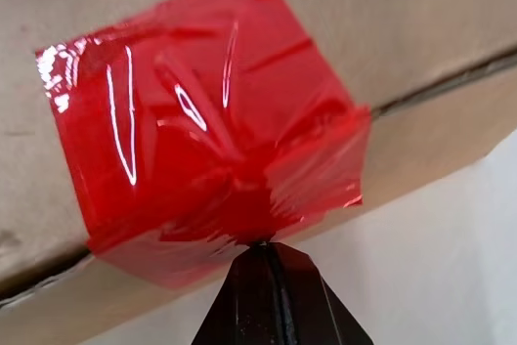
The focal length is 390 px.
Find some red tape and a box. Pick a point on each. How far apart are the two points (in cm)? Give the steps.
Red tape: pixel (213, 137), depth ~ 5.7 cm
Box: pixel (452, 68), depth ~ 6.1 cm
Gap in the image plane ~ 4.0 cm
Depth gap = 6.1 - 5.7 = 0.4 cm
Distance = sqrt(gap in the image plane**2 + depth gap**2) = sqrt(4.0**2 + 0.4**2) = 4.0 cm
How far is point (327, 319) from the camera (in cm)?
6.6
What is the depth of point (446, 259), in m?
0.116
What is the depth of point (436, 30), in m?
0.061
